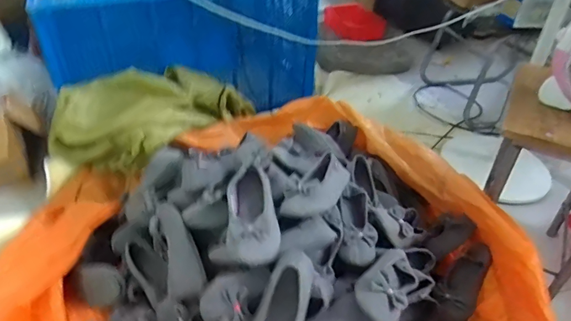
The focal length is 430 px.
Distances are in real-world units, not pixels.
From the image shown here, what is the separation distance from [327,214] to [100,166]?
79.4cm

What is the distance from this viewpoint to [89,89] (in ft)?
4.60

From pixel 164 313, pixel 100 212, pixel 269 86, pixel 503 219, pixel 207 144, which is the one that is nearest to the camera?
pixel 164 313

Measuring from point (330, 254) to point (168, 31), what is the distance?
3.601 feet

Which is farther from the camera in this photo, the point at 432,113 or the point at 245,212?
the point at 432,113

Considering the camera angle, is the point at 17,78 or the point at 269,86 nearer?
the point at 17,78

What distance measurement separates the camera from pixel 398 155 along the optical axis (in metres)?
1.24

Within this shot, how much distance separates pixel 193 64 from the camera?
65.40 inches

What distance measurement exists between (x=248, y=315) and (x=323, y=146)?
659mm

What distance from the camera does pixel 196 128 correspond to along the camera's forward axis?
1.35 m

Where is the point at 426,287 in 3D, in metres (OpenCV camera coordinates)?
(0.296, 0.267, 0.898)

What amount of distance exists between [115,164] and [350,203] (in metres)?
0.76

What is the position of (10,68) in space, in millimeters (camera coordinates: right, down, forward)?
(-915, -308, 1425)

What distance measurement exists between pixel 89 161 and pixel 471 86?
1.73 m

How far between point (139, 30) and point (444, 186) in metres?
1.16

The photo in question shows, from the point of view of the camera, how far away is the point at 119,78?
1.41 meters

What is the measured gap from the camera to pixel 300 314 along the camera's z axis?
0.72 meters

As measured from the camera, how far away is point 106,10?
144.9 cm

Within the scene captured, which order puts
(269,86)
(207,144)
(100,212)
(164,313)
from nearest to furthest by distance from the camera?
1. (164,313)
2. (100,212)
3. (207,144)
4. (269,86)

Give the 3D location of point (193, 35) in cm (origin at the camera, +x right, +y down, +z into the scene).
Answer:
(-34.6, -47.0, 159.9)

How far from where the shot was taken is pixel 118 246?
3.433ft

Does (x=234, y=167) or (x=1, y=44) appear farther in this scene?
(x=1, y=44)

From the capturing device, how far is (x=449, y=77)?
2.66 meters
